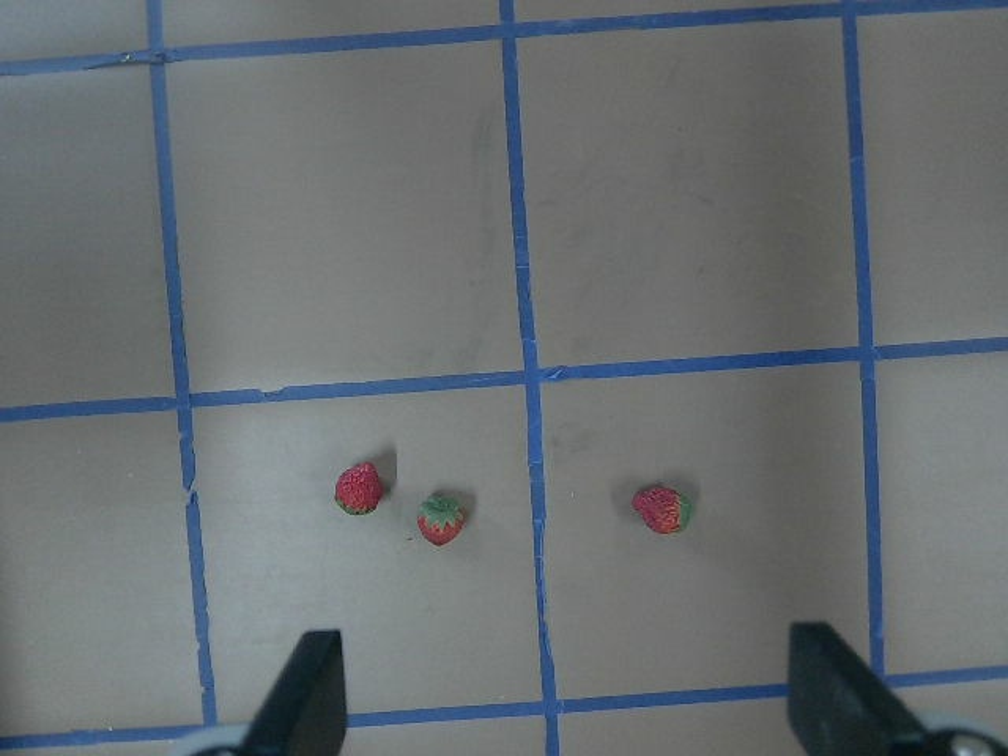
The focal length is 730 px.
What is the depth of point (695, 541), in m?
0.52
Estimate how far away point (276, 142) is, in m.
0.50
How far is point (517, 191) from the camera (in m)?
0.51
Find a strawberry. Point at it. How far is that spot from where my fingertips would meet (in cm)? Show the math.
Where the fingertips would meet: pixel (561, 643), depth ≈ 16.0 cm
Strawberry: pixel (443, 518), depth ≈ 48.9 cm
Forward = object depth - fingertip depth = 48.9 - 16.0 = 32.9 cm
Right of the fingertips ≈ -5.4 cm
Down from the fingertips ≈ 3.5 cm
Straight-line distance = sqrt(forward^2 + right^2 + down^2) = sqrt(32.9^2 + (-5.4)^2 + 3.5^2) = 33.5 cm
